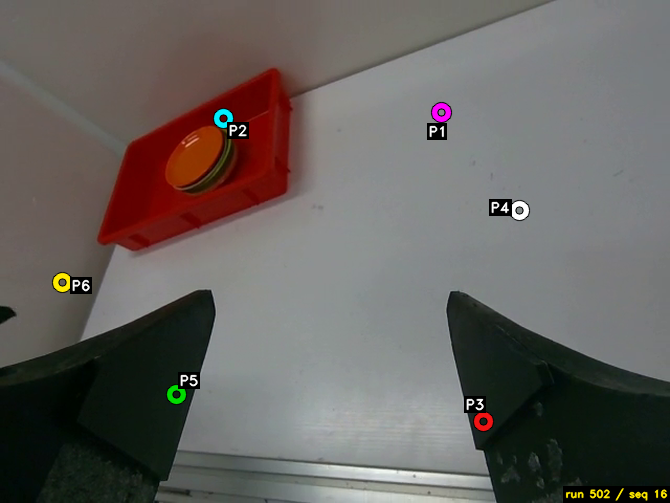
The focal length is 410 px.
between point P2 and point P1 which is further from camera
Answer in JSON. {"result": "point P2"}
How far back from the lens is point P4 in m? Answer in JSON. {"result_m": 0.526}
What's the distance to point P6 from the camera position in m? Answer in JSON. {"result_m": 0.867}
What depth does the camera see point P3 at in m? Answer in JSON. {"result_m": 0.112}
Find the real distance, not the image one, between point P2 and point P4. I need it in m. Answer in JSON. {"result_m": 0.675}
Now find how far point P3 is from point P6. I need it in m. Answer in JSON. {"result_m": 0.989}
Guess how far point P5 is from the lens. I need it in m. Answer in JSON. {"result_m": 0.118}
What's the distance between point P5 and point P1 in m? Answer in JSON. {"result_m": 0.638}
